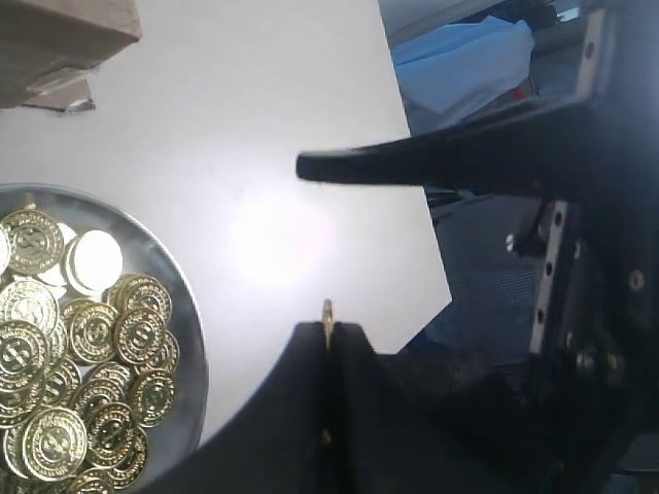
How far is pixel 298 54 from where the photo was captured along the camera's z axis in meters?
0.702

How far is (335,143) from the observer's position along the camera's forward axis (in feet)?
2.377

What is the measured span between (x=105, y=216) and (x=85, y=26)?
14.4 cm

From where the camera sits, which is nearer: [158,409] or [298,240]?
[158,409]

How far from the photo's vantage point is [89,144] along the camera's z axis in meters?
0.378

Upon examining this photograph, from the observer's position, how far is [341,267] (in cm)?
64.3

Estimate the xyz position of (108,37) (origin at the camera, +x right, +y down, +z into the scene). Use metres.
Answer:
(-0.112, -0.096, 0.262)

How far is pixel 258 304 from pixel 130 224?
0.165m

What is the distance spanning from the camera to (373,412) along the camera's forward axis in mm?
79

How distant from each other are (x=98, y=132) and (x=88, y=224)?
0.279 feet

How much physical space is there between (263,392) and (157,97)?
41.7cm

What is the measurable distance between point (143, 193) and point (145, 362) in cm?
13.3

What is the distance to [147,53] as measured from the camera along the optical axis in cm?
45.6

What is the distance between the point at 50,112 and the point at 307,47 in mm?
443

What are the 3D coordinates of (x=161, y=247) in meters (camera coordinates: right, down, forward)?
(-0.126, 0.018, 0.384)

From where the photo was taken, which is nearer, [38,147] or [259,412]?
[259,412]

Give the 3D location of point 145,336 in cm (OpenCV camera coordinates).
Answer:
(-12.9, 7.9, 36.1)

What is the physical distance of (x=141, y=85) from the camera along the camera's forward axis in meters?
0.439

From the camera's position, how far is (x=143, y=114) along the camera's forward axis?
43.2 centimetres

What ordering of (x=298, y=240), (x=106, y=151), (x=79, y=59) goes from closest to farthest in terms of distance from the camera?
1. (x=79, y=59)
2. (x=106, y=151)
3. (x=298, y=240)

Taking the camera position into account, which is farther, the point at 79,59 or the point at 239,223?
the point at 239,223

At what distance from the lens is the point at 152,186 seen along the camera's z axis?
418mm

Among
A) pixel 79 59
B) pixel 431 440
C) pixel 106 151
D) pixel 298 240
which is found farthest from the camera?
pixel 298 240
